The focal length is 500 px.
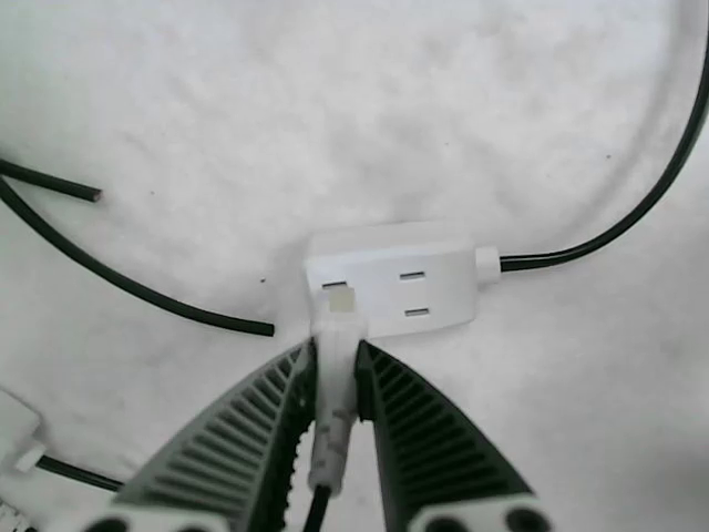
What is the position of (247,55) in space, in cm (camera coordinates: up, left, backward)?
(4.7, 2.2, -11.6)

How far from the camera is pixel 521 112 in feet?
0.403

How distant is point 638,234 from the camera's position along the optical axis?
0.139 m

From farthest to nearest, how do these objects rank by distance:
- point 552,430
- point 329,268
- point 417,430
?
1. point 552,430
2. point 329,268
3. point 417,430

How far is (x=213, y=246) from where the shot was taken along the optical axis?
5.48 inches

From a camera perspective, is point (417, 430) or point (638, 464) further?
point (638, 464)

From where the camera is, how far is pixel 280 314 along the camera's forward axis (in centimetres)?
15.0

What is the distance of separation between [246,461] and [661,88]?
0.410 ft

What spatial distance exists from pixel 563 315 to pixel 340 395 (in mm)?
76

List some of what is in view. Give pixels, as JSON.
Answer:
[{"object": "white outlet block", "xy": [393, 290]}, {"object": "white two-prong plug", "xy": [338, 323]}]

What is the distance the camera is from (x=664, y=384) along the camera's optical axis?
6.53 inches

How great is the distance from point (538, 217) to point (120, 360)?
5.20 inches

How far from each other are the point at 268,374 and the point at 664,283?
117 millimetres

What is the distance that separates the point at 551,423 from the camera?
17.4 centimetres

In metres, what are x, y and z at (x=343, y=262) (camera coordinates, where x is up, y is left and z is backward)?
(0.000, 0.000, -0.132)

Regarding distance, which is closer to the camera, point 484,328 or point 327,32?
point 327,32

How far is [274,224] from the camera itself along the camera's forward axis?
13.6cm

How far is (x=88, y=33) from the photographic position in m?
0.113
